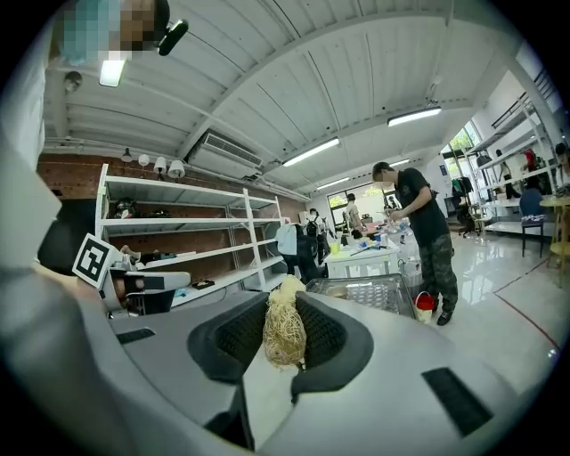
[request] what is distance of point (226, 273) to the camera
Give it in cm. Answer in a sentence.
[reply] The range from the camera to point (226, 273) is 211.1 cm.
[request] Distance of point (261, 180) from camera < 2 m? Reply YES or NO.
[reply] NO.
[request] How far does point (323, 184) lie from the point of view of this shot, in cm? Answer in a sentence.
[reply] The camera sees point (323, 184) at a depth of 503.1 cm.
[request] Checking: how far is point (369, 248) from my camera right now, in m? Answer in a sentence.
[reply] In camera coordinates, point (369, 248) has a depth of 1.031 m.
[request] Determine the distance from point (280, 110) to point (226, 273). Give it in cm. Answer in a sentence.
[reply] The real-world distance between point (280, 110) and point (226, 273) is approximately 279.2 cm.
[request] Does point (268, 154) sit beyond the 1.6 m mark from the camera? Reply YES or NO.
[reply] YES.
